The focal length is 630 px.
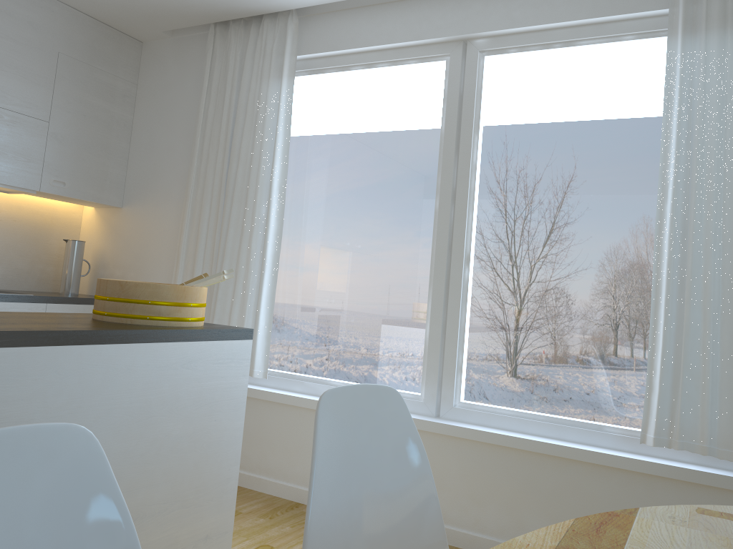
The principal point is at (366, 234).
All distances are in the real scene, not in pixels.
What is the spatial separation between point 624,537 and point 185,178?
11.2 ft

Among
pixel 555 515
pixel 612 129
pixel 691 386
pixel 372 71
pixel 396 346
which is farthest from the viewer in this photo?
pixel 372 71

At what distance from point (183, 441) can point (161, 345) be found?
0.34 m

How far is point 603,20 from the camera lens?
2924 millimetres

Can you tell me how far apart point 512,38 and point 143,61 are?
2.54 meters

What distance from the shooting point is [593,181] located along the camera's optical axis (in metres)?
2.91

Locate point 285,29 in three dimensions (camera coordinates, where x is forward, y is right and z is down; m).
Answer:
(3.73, -0.47, -1.21)

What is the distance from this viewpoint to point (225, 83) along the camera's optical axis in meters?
3.84

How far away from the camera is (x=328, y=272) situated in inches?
139

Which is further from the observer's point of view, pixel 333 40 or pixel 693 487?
pixel 333 40

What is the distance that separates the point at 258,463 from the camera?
3476 millimetres

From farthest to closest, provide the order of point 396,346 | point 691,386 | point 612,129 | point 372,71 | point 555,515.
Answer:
point 372,71, point 396,346, point 612,129, point 555,515, point 691,386

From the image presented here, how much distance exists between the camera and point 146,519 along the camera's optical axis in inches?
75.1

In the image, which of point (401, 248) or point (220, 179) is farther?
point (220, 179)

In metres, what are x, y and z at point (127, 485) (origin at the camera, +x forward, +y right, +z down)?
(1.84, -0.69, 0.73)

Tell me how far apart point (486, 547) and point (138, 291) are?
1.92 metres

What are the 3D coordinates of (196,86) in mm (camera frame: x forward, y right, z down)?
(4059, -1089, -952)

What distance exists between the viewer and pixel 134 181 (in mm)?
4220

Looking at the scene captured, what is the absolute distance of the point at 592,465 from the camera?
8.79ft

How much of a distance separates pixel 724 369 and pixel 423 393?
1.34m

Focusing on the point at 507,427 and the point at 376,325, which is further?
the point at 376,325

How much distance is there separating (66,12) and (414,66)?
2162mm

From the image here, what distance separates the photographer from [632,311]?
2767mm
